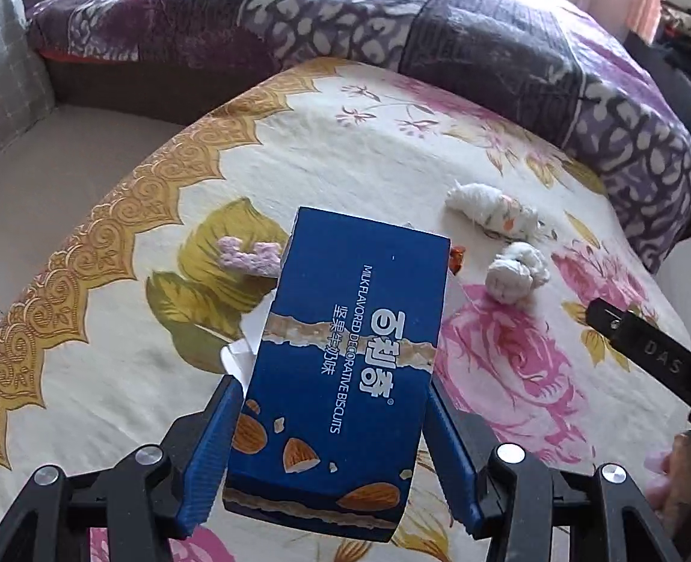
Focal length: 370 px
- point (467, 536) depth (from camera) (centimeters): 18
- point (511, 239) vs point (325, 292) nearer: point (325, 292)
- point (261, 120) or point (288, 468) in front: point (288, 468)
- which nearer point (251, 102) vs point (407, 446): point (407, 446)
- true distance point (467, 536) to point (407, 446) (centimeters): 15
